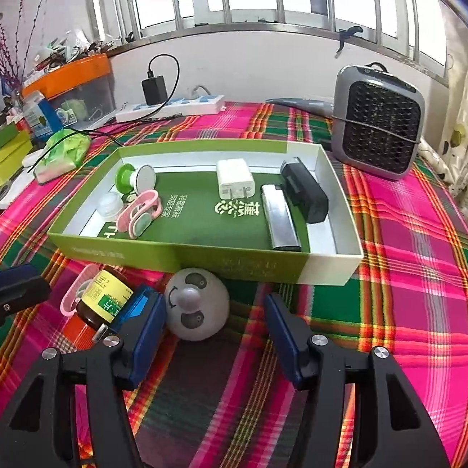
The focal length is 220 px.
1. How far into the scene is the green-and-white spool, counting from the camera? A rough figure will do.
20 centimetres
2. The white plug adapter less wide than 2 centimetres?
Nope
3. distance camera the white panda-faced ball
A rough figure will do.
12 centimetres
4. the depth at the pink clip? A rough figure will do.
18 centimetres
5. Work out how far the silver bar is from the camera's viewpoint. A rough figure will do.
16 centimetres
6. As seen in the photo, which lies farther from the camera: the shallow green box or the black block?
The black block
